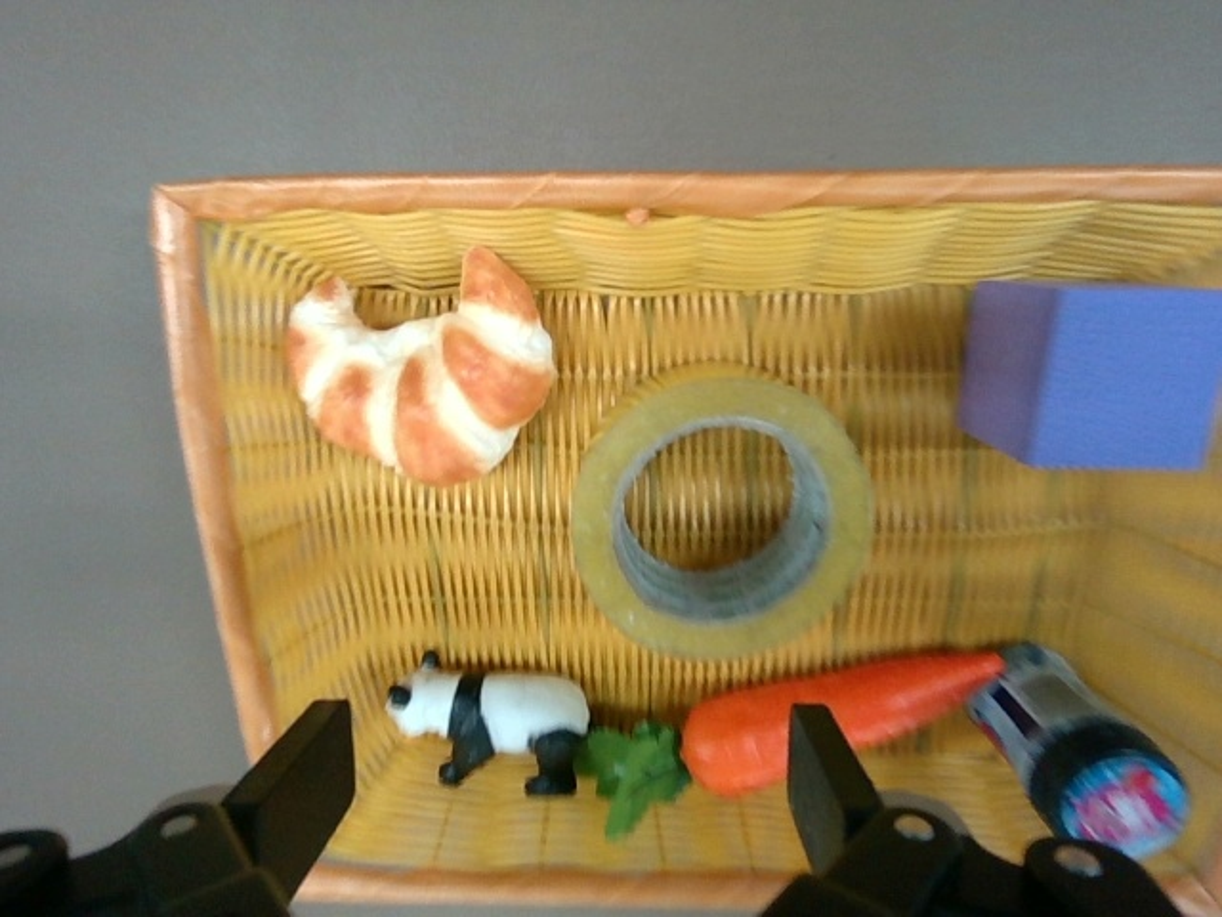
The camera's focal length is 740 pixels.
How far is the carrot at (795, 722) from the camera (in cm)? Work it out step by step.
Actual span ≈ 14.4 cm
Edges: (683, 760), (998, 655)
Span in the image = sqrt((998 - 683)^2 + (760 - 655)^2) = 332 px
Distance = focal length * actual span / span in the image = 740 * 14.4 / 332 = 32.1 cm
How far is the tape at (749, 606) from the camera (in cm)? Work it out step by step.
Actual span ≈ 11.3 cm
Edges: (653, 649), (786, 384)
Span in the image = sqrt((786 - 653)^2 + (649 - 384)^2) = 297 px
Distance = focal length * actual span / span in the image = 740 * 11.3 / 297 = 28.2 cm
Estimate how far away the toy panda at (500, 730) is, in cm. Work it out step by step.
Actual span ≈ 8.4 cm
Edges: (389, 708), (578, 746)
Span in the image = sqrt((578 - 389)^2 + (746 - 708)^2) = 193 px
Distance = focal length * actual span / span in the image = 740 * 8.4 / 193 = 32.2 cm
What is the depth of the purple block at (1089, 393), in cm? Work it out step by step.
Actual span ≈ 6.0 cm
Edges: (1087, 466), (1094, 287)
Span in the image = sqrt((1094 - 1087)^2 + (466 - 287)^2) = 179 px
Distance = focal length * actual span / span in the image = 740 * 6.0 / 179 = 24.8 cm
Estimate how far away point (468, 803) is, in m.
0.33
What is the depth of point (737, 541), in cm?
32.9
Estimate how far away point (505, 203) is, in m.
0.24
